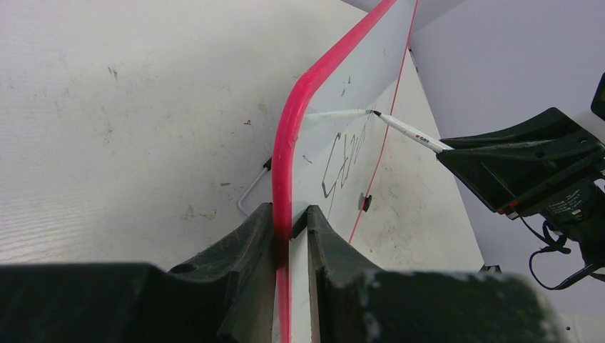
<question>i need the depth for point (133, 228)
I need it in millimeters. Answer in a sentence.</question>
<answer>In camera coordinates, point (133, 228) has a depth of 274 mm.</answer>
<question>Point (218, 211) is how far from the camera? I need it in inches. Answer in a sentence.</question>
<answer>In this image, the depth of point (218, 211) is roughly 13.2 in.</answer>
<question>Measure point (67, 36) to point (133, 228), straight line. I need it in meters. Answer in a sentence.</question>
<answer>Between point (67, 36) and point (133, 228), the distance is 0.186 m.</answer>
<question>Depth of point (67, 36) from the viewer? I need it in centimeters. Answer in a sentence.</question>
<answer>Seen from the camera, point (67, 36) lies at a depth of 27.9 cm.</answer>
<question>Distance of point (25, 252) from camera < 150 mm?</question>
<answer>Nope.</answer>
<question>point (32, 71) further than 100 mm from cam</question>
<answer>Yep.</answer>
